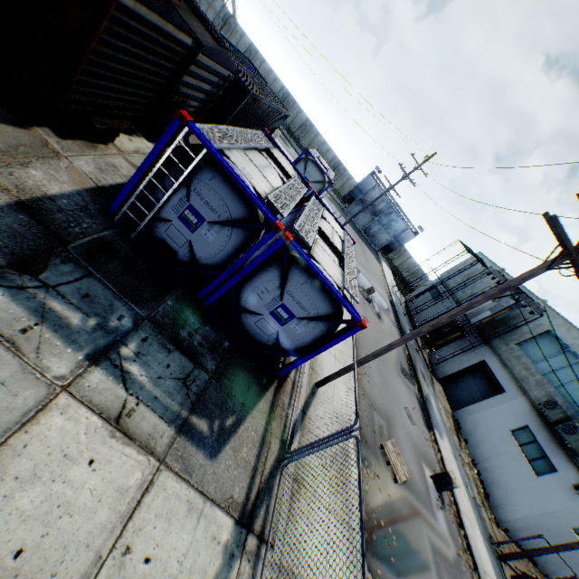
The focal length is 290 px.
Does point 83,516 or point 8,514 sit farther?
point 83,516

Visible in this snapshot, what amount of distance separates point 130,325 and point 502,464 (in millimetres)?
21837

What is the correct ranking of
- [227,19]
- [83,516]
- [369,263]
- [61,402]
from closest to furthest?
1. [83,516]
2. [61,402]
3. [369,263]
4. [227,19]

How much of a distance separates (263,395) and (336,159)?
1569 inches

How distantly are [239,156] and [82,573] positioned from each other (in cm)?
746

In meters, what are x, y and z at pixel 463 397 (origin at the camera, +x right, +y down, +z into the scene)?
(13.51, 8.38, 22.45)

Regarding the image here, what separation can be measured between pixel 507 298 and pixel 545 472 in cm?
1184

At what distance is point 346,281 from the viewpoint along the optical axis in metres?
8.00

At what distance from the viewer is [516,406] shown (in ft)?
62.6

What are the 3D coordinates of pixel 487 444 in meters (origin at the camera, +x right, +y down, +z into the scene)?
(12.69, 9.96, 18.58)

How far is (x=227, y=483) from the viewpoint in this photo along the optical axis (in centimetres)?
537

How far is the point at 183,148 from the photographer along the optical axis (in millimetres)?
6047

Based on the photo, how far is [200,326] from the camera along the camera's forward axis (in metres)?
7.07

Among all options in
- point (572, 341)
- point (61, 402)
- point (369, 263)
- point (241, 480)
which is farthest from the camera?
point (369, 263)

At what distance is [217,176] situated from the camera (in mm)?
6094

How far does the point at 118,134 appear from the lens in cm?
819

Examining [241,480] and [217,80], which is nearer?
[241,480]

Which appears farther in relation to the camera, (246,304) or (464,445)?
(464,445)

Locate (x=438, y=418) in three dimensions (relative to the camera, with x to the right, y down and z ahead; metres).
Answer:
(9.50, 8.23, 18.48)

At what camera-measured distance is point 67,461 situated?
12.6 ft

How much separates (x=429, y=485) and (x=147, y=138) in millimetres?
17690

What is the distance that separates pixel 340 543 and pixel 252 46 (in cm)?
4743

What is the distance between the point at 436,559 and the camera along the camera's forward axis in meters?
9.65
